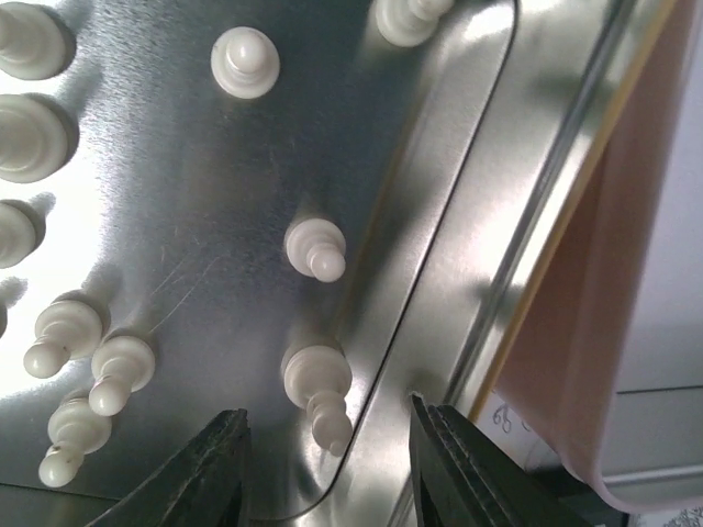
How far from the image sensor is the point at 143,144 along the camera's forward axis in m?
0.12

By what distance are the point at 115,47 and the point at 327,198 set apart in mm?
63

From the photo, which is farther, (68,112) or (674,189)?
(674,189)

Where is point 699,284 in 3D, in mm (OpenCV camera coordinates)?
(127, 8, 177)

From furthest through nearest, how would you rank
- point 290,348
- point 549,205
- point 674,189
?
point 674,189 > point 290,348 > point 549,205

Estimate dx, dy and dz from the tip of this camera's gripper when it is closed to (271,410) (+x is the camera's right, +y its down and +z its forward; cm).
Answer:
(-2.2, 1.0, 4.8)

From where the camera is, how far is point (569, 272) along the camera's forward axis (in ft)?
0.36

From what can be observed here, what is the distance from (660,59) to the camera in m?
0.09

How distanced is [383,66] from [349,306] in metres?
0.07

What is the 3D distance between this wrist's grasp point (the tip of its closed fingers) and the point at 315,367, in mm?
38

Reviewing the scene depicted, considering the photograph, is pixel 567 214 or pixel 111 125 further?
pixel 111 125

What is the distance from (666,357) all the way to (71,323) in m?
0.20

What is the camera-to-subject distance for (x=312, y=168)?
0.417 feet

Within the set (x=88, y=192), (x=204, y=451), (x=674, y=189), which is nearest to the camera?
(x=204, y=451)

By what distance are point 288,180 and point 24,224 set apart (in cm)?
6.6

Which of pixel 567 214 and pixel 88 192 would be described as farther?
pixel 88 192

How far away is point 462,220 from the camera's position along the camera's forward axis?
0.14 metres

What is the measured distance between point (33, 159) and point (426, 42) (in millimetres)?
101

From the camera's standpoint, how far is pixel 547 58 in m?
0.12

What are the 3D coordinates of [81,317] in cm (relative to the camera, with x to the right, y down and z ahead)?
(-7.0, 1.4, 11.9)

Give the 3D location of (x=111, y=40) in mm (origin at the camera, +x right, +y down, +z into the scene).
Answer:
(-56, -53, 108)

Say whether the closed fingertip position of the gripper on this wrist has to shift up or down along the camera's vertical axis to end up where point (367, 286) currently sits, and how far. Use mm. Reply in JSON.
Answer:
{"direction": "up", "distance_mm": 28}

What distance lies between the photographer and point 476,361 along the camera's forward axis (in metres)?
0.10

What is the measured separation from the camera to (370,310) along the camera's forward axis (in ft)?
0.47

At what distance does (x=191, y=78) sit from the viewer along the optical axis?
0.11 meters

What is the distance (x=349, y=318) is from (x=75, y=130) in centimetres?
8.8

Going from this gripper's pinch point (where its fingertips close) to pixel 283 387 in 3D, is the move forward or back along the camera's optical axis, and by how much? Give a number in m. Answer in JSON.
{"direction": "forward", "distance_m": 0.047}
